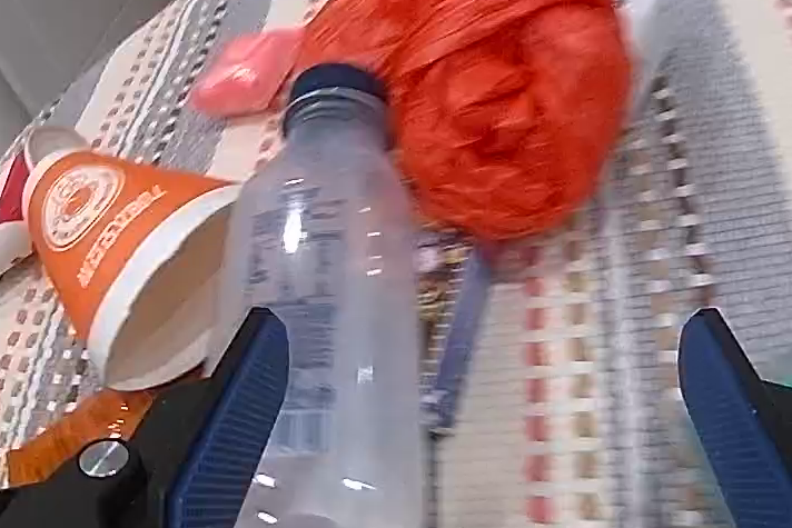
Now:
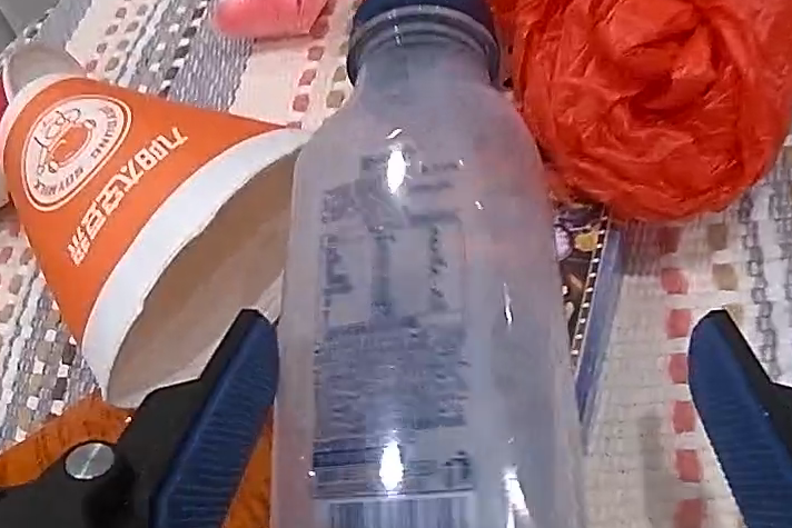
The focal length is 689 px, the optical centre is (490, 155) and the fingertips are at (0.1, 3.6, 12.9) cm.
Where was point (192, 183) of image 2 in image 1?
[165, 225]
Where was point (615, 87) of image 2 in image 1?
[458, 137]
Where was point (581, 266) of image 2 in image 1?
[447, 275]
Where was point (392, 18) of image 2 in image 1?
[306, 99]
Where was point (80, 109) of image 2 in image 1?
[86, 174]
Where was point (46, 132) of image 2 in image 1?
[60, 193]
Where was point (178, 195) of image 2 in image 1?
[155, 233]
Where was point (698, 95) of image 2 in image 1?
[521, 138]
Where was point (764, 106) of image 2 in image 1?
[576, 142]
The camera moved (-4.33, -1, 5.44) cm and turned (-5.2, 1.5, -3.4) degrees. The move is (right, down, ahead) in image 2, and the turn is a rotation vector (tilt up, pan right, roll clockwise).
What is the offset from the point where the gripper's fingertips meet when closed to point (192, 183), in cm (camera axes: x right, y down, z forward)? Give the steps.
Same point in image 1: (165, 225)
Lens distortion: too large to triangulate
Depth by eye ≈ 16.1 cm
Right of the camera ≈ -7.5 cm
Down from the camera ≈ 0.7 cm
Offset = (right, down, depth) - fingertips = (-7.5, 0.7, 16.1) - (0.1, 3.6, 12.9) = (-7.6, -2.9, 3.2) cm
Would the fingertips close on that exact spot? no
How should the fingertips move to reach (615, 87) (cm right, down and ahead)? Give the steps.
Same point in image 1: (458, 137)
Lens distortion: small
With the camera's turn undone = (458, 137) rotated by (5.2, -1.5, 3.4) degrees = (443, 72)
Disparity in x = 443 - 615 = -172 px
Pixels from centre = 443 - 490 = -47 px
Depth = (focal length * move right - pixels from centre * move ahead) / disparity = (689 * (-4.33) - (-47) * 5.44) / (-172) = (-2983.37 - (-255.68)) / (-172) = -2727.69 / (-172) = 15.9 cm
Right of the camera = (x - centre x) * depth / focal length = (615 - 490) * 15.9 / 689 = 2.9 cm
Down from the camera = (y - centre y) * depth / focal length = (87 - 155) * 15.9 / 689 = -1.6 cm
Offset = (right, down, depth) - fingertips = (2.9, -1.6, 15.9) - (0.1, 3.6, 12.9) = (2.8, -5.2, 3.0) cm
Would the fingertips close on that exact spot? no
